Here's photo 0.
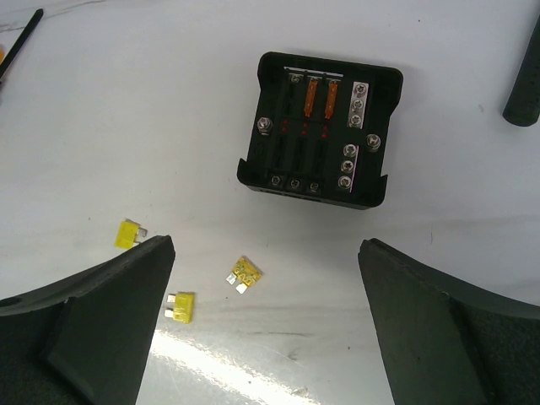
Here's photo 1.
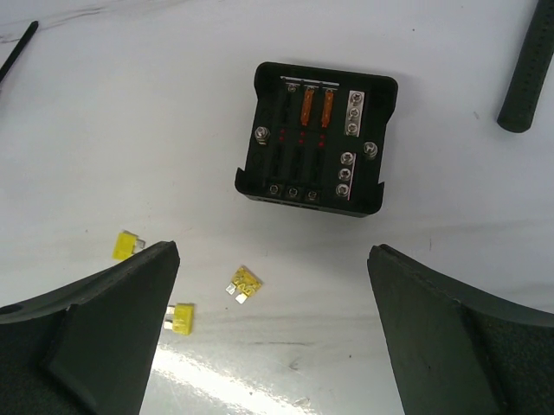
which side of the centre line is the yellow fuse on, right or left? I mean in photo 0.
left
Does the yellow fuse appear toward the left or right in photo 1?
left
